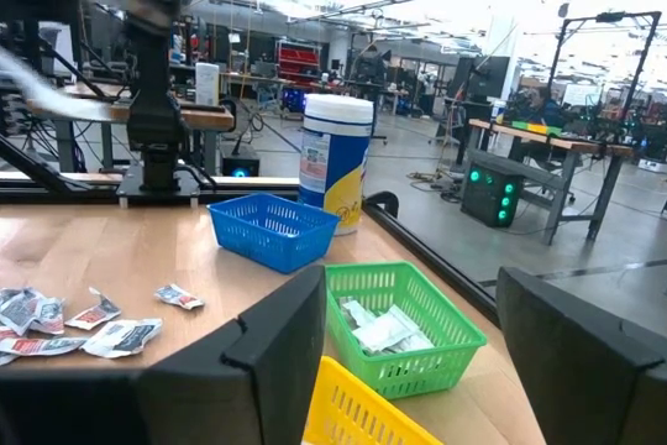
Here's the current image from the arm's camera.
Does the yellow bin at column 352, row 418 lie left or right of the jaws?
left
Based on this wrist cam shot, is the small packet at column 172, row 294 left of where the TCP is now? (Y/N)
Y
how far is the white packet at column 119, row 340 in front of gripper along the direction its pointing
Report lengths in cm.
approximately 20.2 cm
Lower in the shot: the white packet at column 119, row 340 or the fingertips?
the white packet at column 119, row 340
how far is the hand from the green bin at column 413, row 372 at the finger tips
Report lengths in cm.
approximately 25.5 cm
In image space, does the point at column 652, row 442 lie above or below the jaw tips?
below
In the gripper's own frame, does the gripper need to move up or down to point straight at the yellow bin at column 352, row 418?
down
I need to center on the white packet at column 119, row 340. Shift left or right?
left
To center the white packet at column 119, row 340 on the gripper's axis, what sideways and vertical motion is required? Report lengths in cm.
left: 23.6 cm, down: 16.9 cm
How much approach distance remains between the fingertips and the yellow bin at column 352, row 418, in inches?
approximately 4.2 in
